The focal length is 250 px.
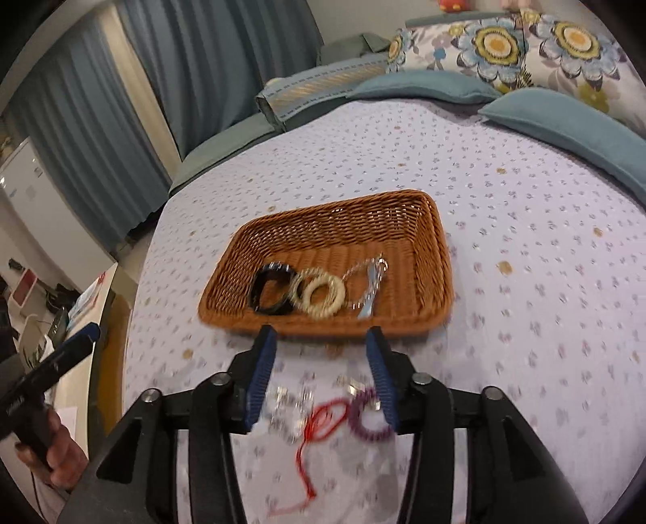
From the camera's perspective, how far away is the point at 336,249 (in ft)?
1.135

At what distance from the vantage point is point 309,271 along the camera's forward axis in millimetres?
273

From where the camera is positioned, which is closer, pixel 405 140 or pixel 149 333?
pixel 149 333

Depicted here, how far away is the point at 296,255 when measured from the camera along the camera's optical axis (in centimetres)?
36.8

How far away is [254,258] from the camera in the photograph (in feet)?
1.235

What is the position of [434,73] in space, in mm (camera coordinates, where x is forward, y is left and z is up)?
(545, -361, 621)

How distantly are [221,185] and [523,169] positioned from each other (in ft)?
2.691

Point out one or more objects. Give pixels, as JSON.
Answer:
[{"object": "purple coiled hair tie", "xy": [370, 419]}]

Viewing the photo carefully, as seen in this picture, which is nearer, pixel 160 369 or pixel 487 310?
pixel 487 310

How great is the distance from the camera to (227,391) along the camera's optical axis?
0.072 meters

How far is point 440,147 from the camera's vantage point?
47.2cm

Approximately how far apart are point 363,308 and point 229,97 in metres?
2.282

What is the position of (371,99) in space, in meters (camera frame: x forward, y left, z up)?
(0.846, -0.208, 0.707)

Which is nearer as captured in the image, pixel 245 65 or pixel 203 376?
pixel 203 376

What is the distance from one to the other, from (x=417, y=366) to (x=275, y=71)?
7.913 ft

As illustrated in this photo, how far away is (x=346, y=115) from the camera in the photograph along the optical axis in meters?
0.827

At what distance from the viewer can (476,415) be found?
0.060 metres

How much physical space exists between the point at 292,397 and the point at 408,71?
1.023 meters
